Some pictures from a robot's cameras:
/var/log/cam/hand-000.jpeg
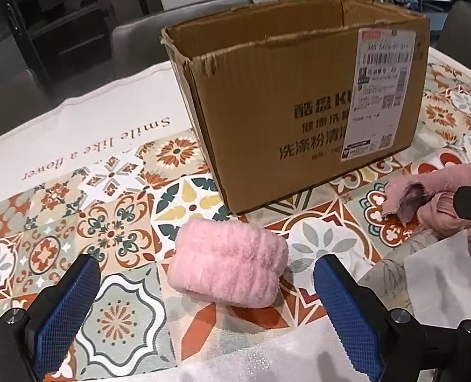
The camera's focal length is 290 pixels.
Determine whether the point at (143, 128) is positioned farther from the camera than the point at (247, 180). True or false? True.
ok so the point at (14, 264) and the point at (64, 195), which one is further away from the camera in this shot The point at (64, 195).
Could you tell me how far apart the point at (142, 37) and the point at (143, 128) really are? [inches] 12.5 in.
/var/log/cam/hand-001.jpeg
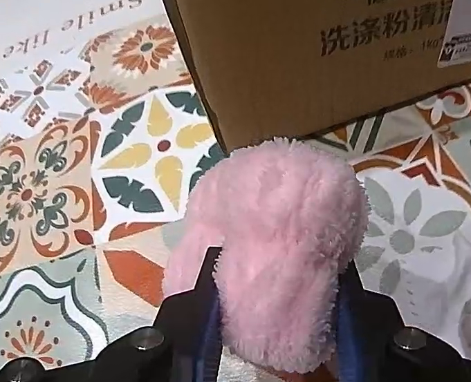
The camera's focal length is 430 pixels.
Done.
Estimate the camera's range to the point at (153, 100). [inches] 10.0 in.
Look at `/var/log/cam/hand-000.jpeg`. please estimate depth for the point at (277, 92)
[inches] 7.4 in.
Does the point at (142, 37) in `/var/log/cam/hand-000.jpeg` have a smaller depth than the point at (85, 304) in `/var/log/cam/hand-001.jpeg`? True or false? False.
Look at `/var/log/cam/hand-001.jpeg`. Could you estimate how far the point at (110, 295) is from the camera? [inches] 7.4 in.
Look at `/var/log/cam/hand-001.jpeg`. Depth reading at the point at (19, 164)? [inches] 9.9 in.
